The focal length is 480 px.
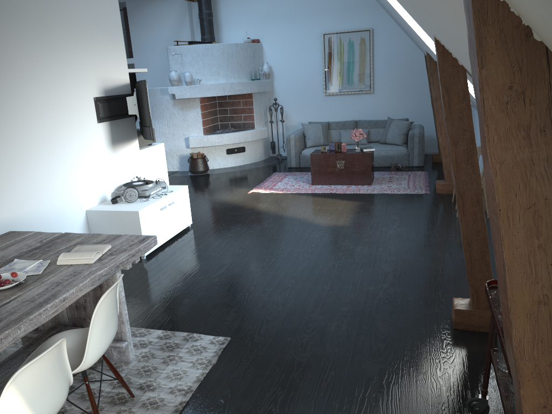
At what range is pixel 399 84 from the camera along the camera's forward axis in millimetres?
9156

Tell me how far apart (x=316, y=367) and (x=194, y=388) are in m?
0.72

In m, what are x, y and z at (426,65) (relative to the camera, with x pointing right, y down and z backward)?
(2.55, -2.40, -8.11)

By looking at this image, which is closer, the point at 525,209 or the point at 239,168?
the point at 525,209

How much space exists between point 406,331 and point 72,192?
3320 millimetres

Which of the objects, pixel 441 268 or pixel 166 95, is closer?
pixel 441 268

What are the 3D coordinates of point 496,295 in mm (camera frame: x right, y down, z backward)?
(960, 387, -2085)

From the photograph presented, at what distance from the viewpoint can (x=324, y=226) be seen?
17.8 feet

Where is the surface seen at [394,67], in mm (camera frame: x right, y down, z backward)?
(2261, -2661, -9095)

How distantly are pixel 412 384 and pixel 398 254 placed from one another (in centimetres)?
196

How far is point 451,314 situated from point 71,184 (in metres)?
3.57

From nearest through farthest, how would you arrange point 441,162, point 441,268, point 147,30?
1. point 441,268
2. point 441,162
3. point 147,30

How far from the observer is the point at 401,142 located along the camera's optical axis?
27.7 feet

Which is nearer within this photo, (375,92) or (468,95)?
(468,95)

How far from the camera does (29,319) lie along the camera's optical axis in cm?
201

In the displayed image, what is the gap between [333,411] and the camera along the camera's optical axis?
97.5 inches

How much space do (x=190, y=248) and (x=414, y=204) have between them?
2879 millimetres

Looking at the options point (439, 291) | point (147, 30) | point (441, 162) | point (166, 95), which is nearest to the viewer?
point (439, 291)

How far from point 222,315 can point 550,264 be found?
9.54ft

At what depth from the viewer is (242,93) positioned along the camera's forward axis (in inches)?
358

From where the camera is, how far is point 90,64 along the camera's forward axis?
484 centimetres

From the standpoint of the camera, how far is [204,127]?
29.9ft

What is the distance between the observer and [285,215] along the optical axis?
5943mm
